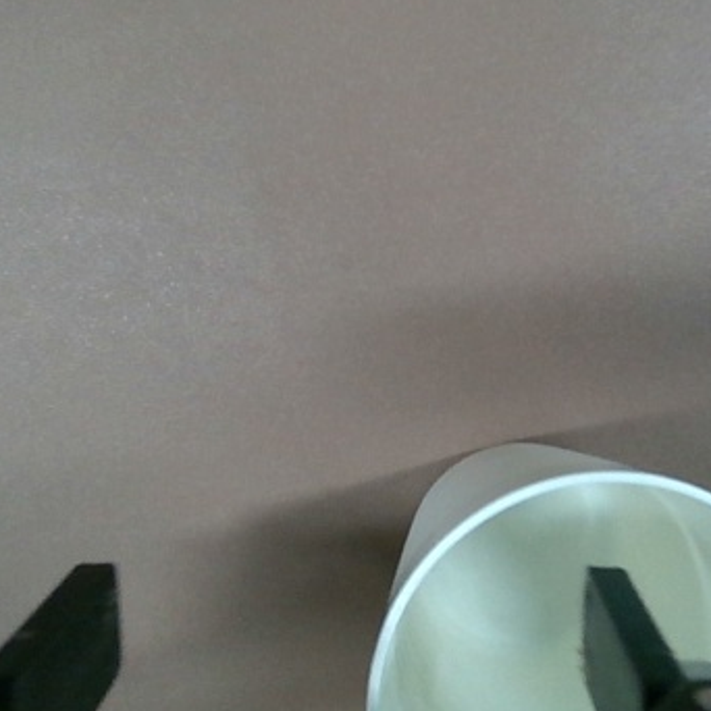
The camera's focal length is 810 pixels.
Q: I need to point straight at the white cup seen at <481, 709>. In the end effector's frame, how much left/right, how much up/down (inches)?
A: The sideways and vertical offset from the gripper's axis to the white cup seen at <481, 709> is 1.1 in to the right and 1.4 in down.
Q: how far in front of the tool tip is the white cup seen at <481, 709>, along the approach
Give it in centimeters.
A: The white cup seen at <481, 709> is 2.3 cm ahead.
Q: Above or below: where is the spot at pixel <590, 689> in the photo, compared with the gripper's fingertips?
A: The spot at pixel <590, 689> appears below the gripper's fingertips in the photo.
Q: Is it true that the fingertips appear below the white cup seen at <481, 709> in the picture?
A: No.
